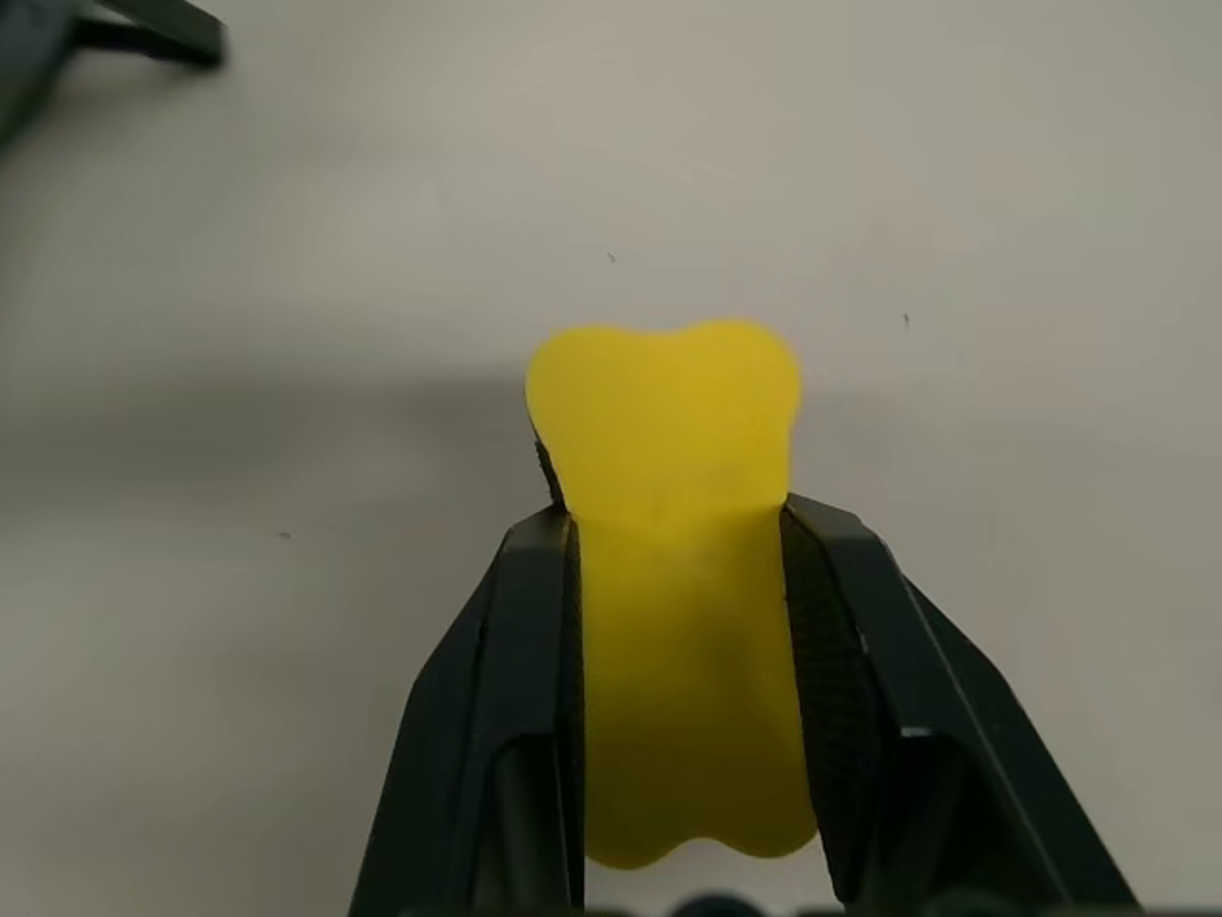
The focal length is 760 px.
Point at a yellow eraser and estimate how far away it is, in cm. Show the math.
Location: (673, 575)
Edge pixels: (659, 333), (682, 843)
Apparent span = √((682 − 659)² + (843 − 333)²) = 511 px
Physical span ≈ 6.5 cm
Distance from the camera = focal length × physical span / apparent span = 760 × 6.5 / 511 = 9.7 cm
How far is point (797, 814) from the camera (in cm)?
8.4
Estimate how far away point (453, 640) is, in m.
0.071
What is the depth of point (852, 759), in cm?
6.8
